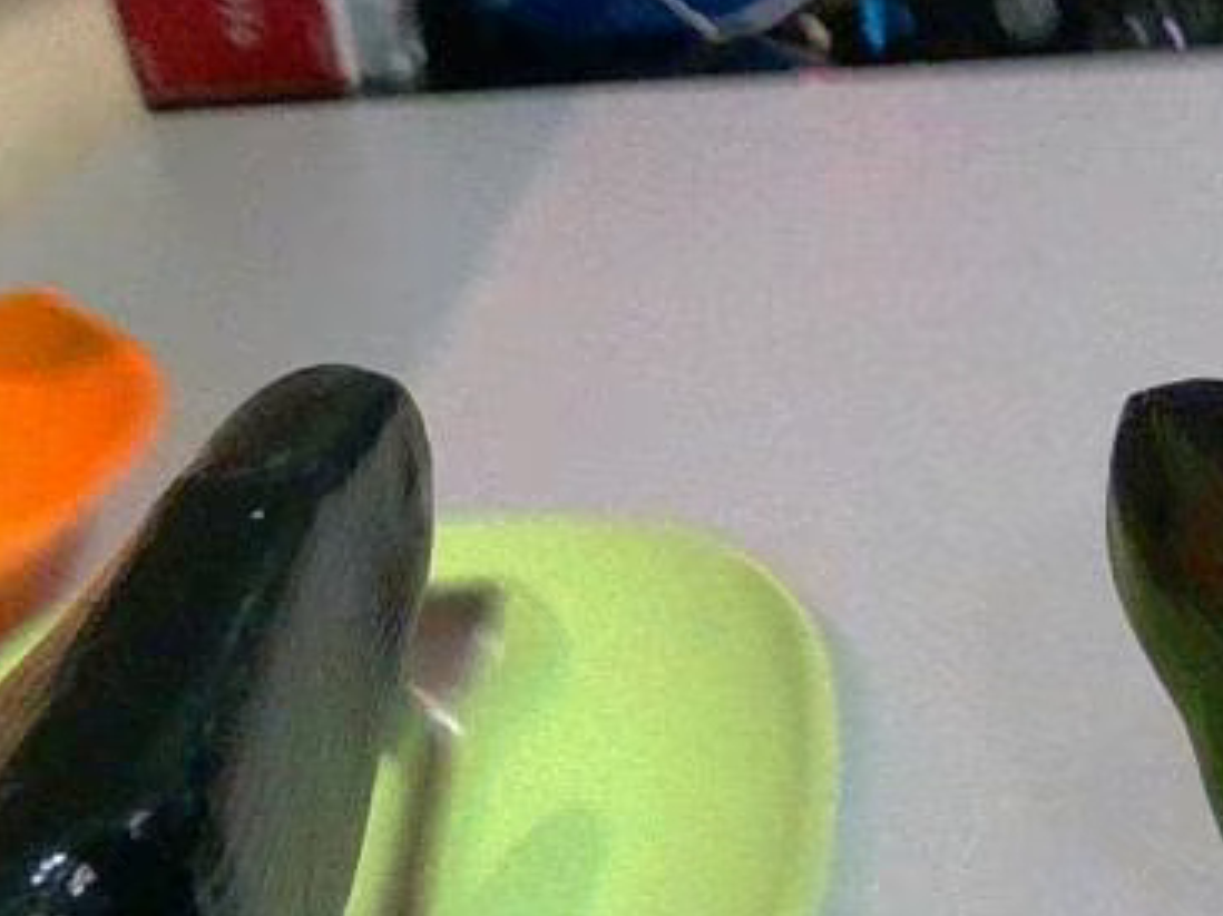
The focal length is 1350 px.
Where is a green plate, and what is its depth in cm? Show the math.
Pixel: (633, 844)
Edges: (444, 824), (831, 841)
Size in pixels = √((831 - 444)² + (841 - 824)²) = 387 px
True size ≈ 8.5 cm
Depth = focal length × true size / size in pixels = 1350 × 8.5 / 387 = 29.7 cm
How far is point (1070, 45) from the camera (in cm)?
101.3
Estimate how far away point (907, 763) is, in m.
0.305
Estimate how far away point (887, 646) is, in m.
0.339
